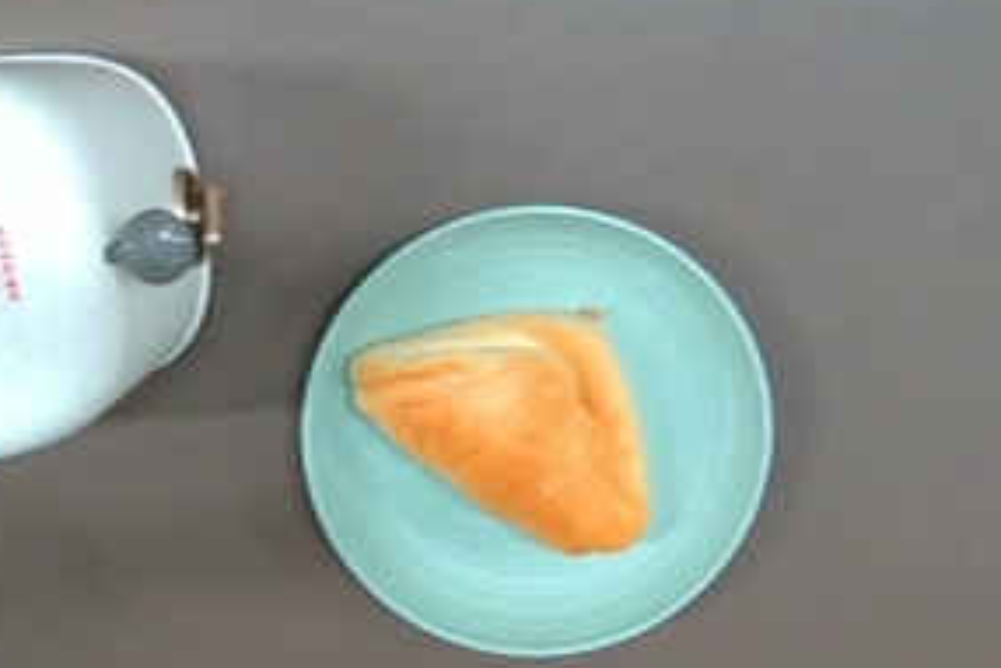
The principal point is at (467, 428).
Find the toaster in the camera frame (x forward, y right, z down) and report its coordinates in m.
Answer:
(0.420, -0.134, -0.045)
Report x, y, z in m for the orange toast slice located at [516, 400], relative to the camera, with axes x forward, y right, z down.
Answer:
(0.546, 0.020, -0.012)
